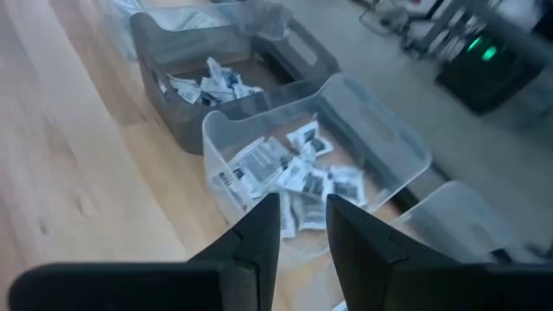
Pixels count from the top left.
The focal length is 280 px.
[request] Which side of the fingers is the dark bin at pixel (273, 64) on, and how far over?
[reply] Left: 15 millimetres.
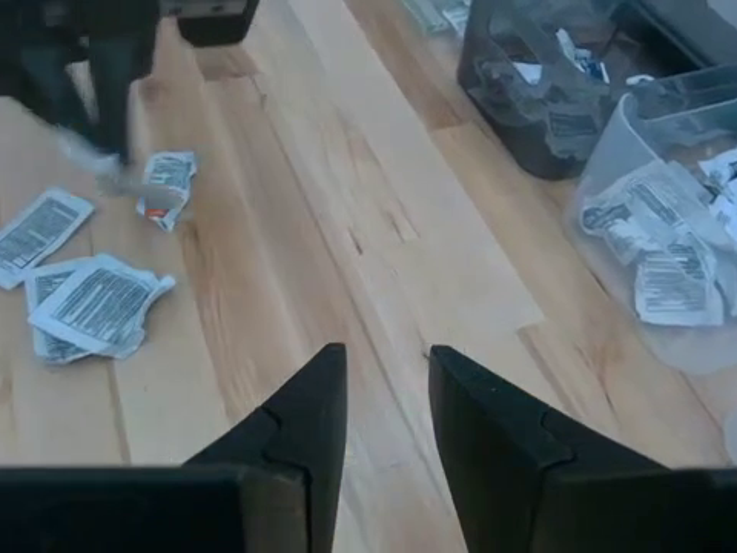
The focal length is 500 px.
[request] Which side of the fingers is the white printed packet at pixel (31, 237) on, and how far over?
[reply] Left: 175 millimetres.
